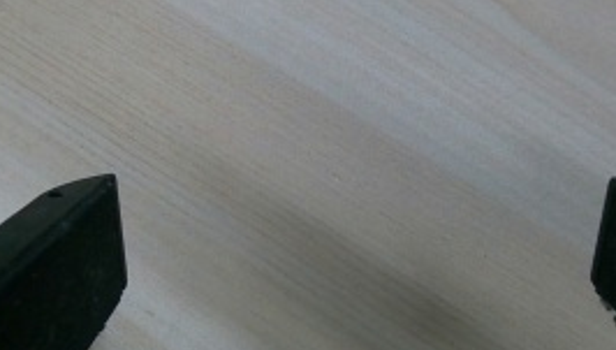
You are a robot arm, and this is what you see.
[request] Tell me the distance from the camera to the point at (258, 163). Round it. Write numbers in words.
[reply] Fourteen centimetres
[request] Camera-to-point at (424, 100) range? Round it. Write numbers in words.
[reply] Fourteen centimetres
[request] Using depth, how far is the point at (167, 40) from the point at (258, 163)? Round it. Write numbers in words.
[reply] Five centimetres
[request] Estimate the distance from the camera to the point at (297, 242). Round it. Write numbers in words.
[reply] Fourteen centimetres
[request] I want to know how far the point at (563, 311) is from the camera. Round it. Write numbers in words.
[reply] Thirteen centimetres
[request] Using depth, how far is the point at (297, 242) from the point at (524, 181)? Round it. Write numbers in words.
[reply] Six centimetres
